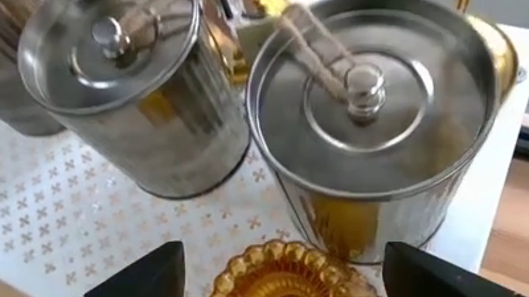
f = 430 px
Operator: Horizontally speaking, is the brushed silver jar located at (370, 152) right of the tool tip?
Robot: Yes.
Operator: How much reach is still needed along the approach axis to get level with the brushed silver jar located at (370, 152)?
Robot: 1 inch ahead.
